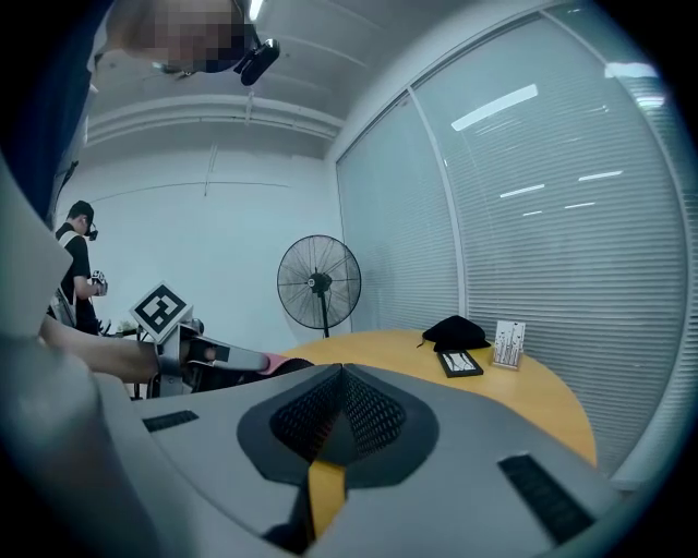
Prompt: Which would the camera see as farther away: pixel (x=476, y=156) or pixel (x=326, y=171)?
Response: Pixel (x=326, y=171)

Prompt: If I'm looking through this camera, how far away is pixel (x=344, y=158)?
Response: 139.1 cm

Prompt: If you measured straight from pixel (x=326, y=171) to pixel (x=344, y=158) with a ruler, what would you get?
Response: 34.3 cm

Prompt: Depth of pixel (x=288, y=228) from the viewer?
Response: 149.8 cm

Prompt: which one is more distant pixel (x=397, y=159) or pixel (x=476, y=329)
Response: Pixel (x=397, y=159)

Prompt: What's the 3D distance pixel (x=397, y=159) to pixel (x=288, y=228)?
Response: 111.2 cm

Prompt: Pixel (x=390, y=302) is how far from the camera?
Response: 113.5 cm

